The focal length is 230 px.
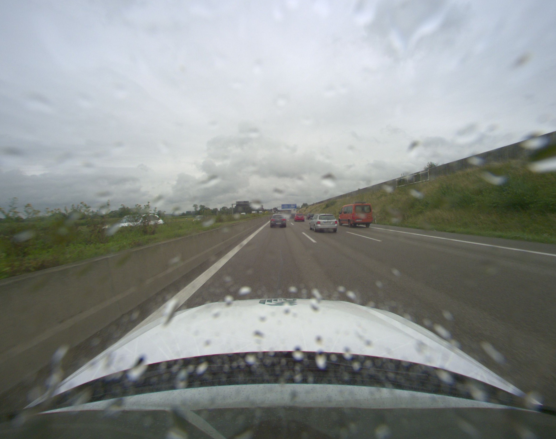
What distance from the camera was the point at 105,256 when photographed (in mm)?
3465

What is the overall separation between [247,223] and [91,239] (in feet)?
43.3

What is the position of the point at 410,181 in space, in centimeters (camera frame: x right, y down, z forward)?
(2501, -720, 4367)

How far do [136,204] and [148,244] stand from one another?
3.62 meters

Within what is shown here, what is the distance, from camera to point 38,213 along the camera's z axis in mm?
4349

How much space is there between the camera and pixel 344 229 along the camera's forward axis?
65.9 ft

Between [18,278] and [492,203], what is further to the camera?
[492,203]

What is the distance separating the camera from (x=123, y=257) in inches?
148

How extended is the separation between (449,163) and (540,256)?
3239cm

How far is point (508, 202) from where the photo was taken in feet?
55.8

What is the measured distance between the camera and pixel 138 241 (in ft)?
17.4

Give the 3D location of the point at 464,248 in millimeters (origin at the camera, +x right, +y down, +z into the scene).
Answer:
(7465, 1128, 9341)

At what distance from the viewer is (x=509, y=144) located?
25.1 m

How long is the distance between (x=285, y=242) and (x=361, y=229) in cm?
1036

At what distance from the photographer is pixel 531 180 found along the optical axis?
1875 cm

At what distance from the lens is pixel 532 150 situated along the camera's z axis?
22.9 metres

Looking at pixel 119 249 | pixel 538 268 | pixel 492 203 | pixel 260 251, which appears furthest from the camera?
pixel 492 203

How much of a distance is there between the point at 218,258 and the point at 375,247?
668 cm

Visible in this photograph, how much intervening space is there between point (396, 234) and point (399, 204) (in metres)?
22.6

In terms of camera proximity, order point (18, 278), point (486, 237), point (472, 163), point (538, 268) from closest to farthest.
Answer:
point (18, 278) → point (538, 268) → point (486, 237) → point (472, 163)

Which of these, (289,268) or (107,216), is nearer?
(289,268)

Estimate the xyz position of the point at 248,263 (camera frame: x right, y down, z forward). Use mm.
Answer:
(-899, 1301, 6951)
